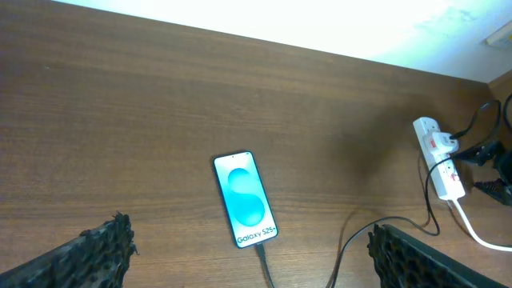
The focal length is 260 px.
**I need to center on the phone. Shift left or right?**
Left

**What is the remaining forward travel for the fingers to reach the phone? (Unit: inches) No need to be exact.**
Roughly 12 inches

